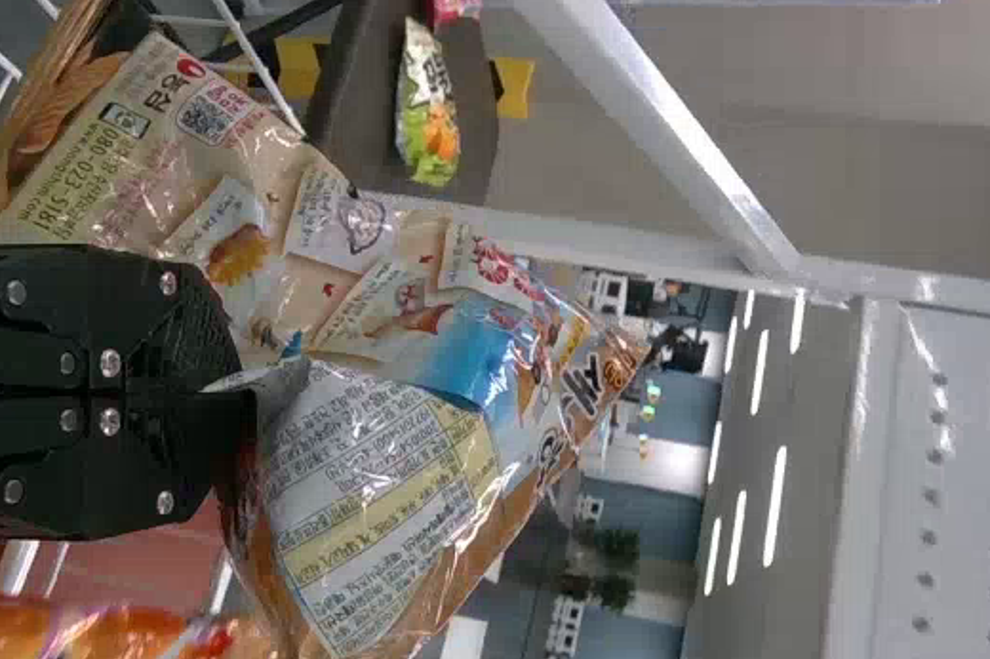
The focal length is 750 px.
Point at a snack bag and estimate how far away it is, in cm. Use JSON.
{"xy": [427, 117], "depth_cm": 110.3}
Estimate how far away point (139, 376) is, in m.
0.142
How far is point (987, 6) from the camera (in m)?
1.450
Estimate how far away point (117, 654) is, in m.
0.264
